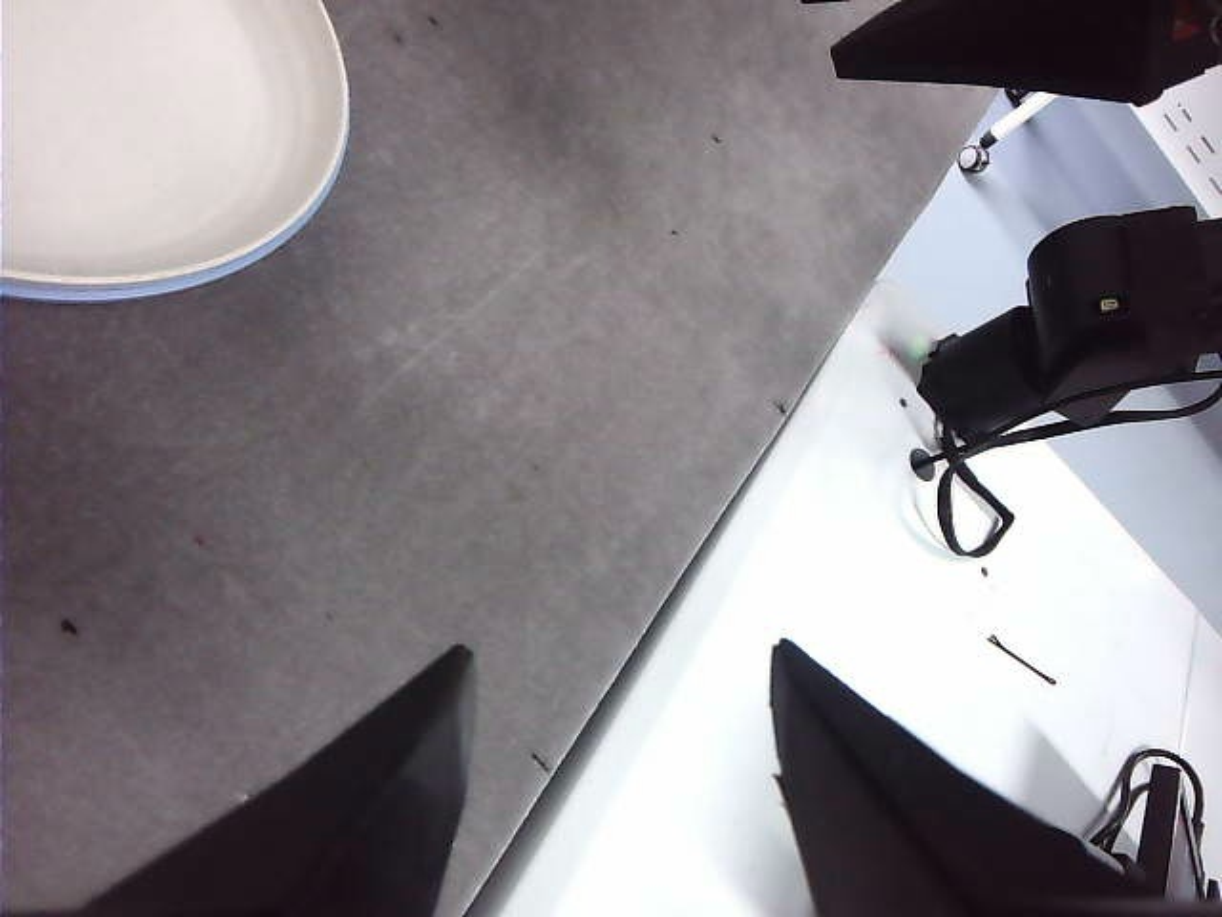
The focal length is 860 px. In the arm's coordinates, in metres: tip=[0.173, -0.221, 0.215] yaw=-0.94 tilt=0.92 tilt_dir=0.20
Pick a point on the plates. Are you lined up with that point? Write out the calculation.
Plates: pixel (163, 134)
Where the gripper would land if lowered straight down: (334, 789)
Offset right in the picture ≈ -0.092 m
Offset up in the picture ≈ 0.206 m
Picture right, in the arm's axes = (cos(yaw), sin(yaw)) = (cos(-0.94), sin(-0.94)) = (0.590, -0.808)
Picture up, in the arm's axes = (-sin(yaw), cos(yaw)) = (0.808, 0.590)
Move = offset right × picture right + offset up × picture up = -0.092 × (0.590, -0.808) + 0.206 × (0.808, 0.590) = (0.112, 0.196) m
Goal = tip + move = (0.173, -0.221) + (0.112, 0.196) = (0.285, -0.025) m
Length of the move = √(0.112² + 0.196²) = 0.226 m
Lined up (within 0.02 m)? 0.226 ≥ 0.02, so no
